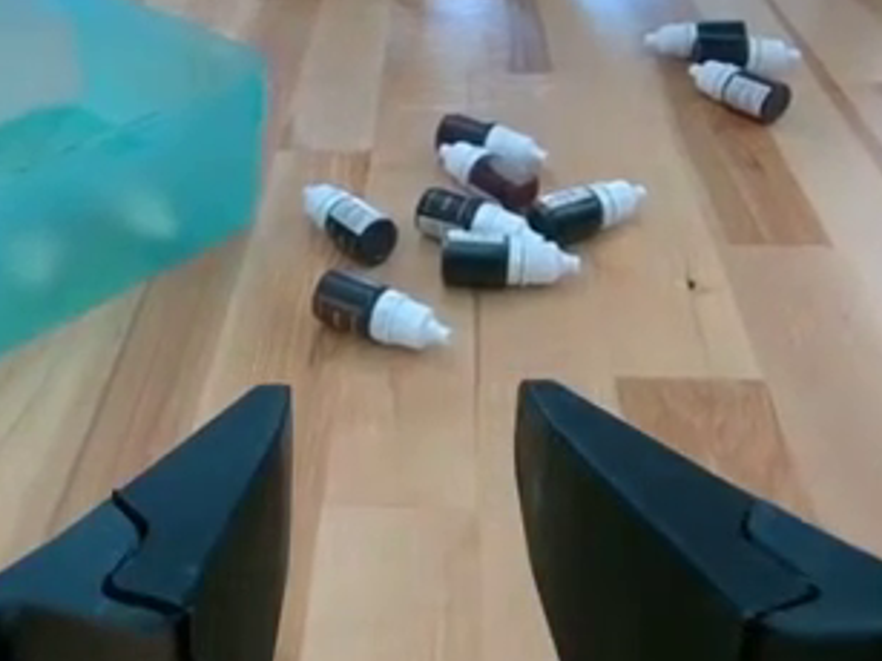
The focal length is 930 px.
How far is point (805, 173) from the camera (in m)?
0.386
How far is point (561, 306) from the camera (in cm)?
32.6
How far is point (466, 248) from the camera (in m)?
0.329
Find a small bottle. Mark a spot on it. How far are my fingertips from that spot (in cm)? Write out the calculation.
Where the fingertips would meet: pixel (411, 429), depth ≈ 11.0 cm
Small bottle: pixel (360, 306), depth ≈ 31.0 cm
Forward = object depth - fingertip depth = 31.0 - 11.0 = 20.0 cm
Right of the fingertips ≈ 0.2 cm
Down from the fingertips ≈ -0.6 cm
Distance = √(forward² + right² + down²) = √(20.0² + 0.2² + (-0.6)²) = 20.0 cm
